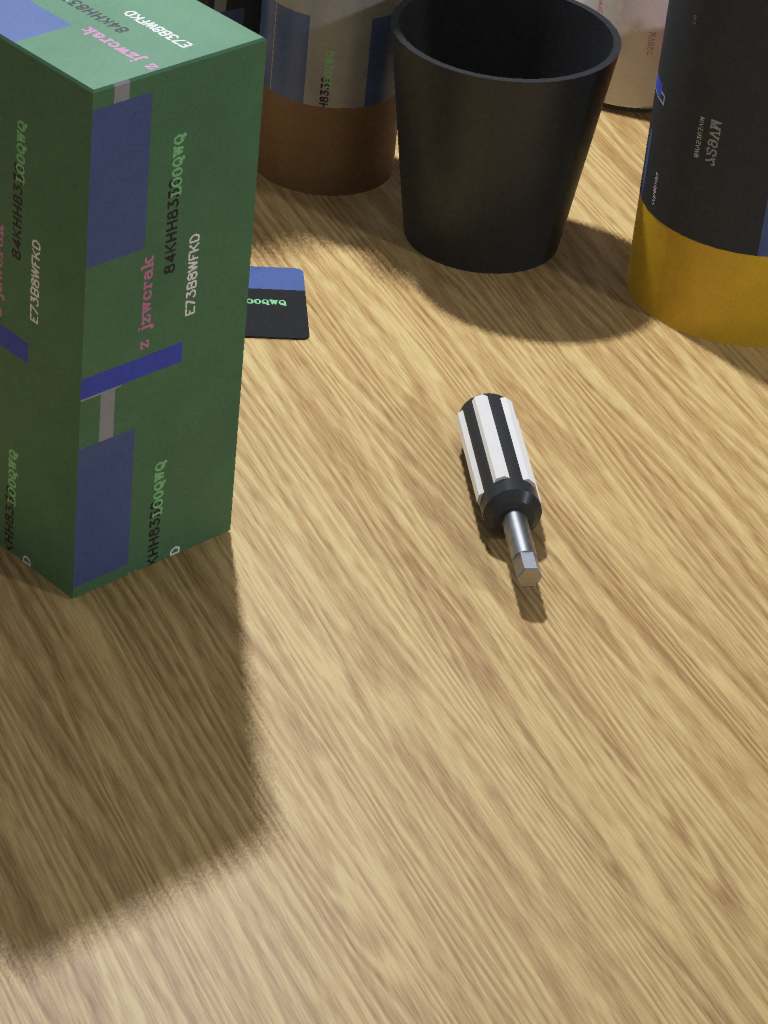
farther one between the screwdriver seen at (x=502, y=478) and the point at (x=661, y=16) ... the point at (x=661, y=16)
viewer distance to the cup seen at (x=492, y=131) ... 1156 millimetres
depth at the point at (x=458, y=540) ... 1043 millimetres
